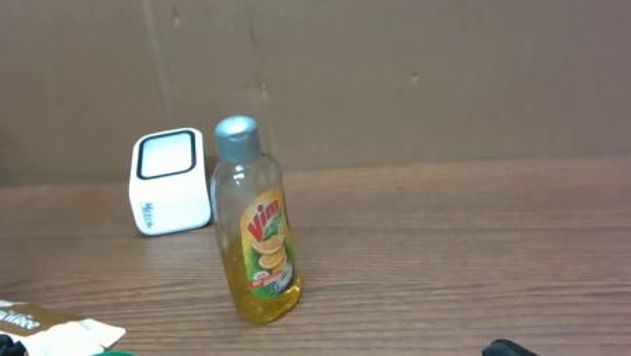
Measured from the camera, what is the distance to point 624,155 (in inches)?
22.55

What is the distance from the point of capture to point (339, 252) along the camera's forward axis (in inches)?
17.71

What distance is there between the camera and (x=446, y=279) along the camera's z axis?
15.63 inches

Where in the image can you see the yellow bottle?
(259, 245)

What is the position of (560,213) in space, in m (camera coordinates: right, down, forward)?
(0.238, 0.035, 0.475)

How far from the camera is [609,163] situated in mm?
559

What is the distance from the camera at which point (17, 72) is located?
2.105 ft

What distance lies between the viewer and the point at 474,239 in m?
0.446

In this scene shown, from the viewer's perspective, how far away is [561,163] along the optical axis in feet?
1.877

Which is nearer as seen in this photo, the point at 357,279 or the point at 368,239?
the point at 357,279

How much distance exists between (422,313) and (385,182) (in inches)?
9.46

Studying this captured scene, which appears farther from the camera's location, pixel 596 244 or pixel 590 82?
pixel 590 82

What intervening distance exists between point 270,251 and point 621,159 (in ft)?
1.478

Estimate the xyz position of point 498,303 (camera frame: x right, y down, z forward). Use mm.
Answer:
(139, 97, 365)

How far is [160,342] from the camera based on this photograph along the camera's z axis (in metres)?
0.354

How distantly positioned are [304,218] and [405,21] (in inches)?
10.07

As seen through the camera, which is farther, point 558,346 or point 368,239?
point 368,239

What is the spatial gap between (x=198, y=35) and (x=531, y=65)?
0.400 meters
